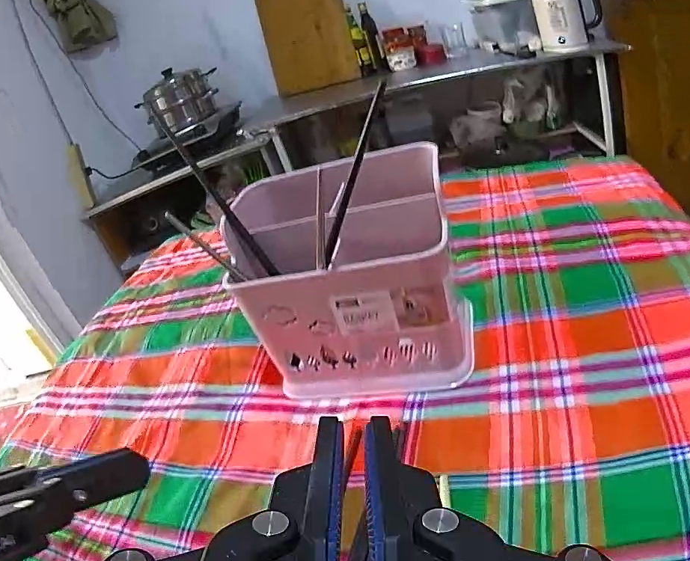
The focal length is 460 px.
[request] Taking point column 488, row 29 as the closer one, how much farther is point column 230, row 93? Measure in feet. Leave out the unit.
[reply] 1.0
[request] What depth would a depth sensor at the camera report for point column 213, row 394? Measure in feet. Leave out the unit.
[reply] 1.2
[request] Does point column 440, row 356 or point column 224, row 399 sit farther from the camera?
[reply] point column 224, row 399
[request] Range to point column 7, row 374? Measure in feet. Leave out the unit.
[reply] 6.9
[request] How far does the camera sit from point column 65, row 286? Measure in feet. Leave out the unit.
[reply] 4.3
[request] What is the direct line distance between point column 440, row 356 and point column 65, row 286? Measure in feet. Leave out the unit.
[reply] 4.6
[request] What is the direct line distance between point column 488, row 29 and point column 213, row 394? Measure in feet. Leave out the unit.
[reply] 4.9
